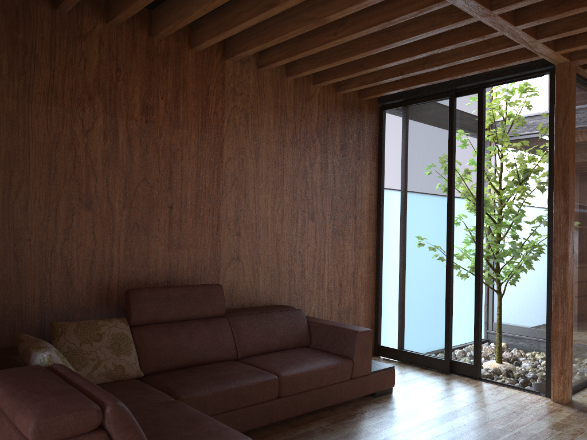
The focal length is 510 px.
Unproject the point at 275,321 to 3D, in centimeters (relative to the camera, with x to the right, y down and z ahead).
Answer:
(-18, 67, 343)

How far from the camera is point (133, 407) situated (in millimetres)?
2277

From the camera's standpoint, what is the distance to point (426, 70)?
3.67 m

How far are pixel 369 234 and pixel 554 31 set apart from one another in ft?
7.17

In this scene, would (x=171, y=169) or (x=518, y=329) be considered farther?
(x=518, y=329)

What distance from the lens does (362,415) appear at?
3090mm

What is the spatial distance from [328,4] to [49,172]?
1782 millimetres

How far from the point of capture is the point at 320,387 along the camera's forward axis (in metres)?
3.05

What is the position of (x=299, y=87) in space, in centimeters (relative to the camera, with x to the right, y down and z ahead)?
(-2, -106, 400)

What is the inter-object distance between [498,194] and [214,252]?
289 cm

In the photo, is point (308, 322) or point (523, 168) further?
point (523, 168)

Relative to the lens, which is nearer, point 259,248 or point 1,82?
point 1,82

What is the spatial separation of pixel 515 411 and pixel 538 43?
7.54 feet

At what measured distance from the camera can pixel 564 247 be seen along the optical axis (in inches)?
134

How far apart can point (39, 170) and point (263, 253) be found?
1609 mm

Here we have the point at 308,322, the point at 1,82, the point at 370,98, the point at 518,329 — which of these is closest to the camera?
the point at 1,82

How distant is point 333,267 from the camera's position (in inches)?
168

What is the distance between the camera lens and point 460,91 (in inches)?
162

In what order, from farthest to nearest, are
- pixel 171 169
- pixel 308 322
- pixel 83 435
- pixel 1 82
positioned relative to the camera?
1. pixel 308 322
2. pixel 171 169
3. pixel 1 82
4. pixel 83 435

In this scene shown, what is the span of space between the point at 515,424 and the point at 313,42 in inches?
105

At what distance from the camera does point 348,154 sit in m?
4.38

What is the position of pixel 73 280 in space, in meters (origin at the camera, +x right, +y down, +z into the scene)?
(-1.28, 0.32, 2.85)

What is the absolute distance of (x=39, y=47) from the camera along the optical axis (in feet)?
8.98
